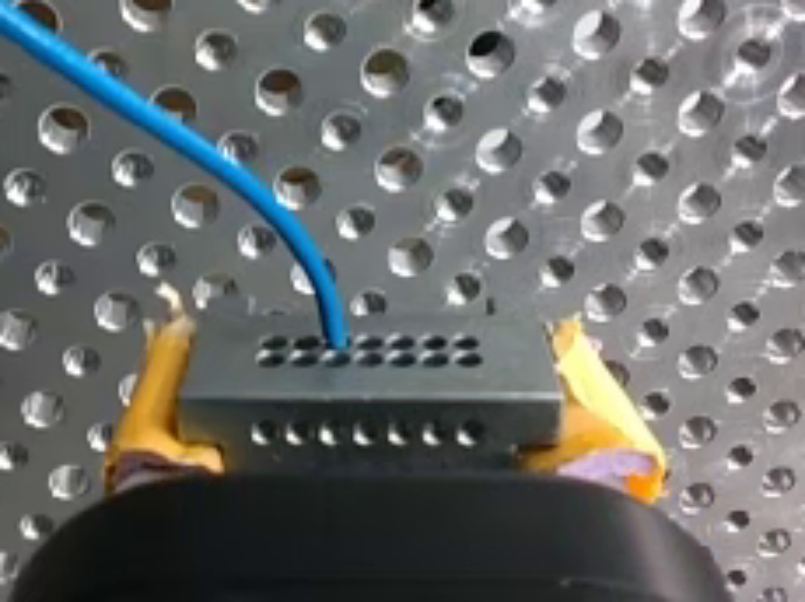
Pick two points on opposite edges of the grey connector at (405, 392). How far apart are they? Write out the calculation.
Actual span ~ 4.2 cm
Endpoints: (180, 395), (561, 391)
Span in the image = sqrt((561 - 180)**2 + (395 - 391)**2) = 381 px
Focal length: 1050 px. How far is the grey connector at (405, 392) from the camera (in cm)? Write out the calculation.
Distance from the camera = focal length * actual span / span in the image = 1050 * 4.2 / 381 = 11.6 cm
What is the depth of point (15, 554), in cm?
23.7
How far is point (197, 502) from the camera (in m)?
0.079
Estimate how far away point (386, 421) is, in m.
0.115
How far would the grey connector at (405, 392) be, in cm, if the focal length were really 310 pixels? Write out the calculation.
Distance from the camera = focal length * actual span / span in the image = 310 * 4.2 / 381 = 3.4 cm
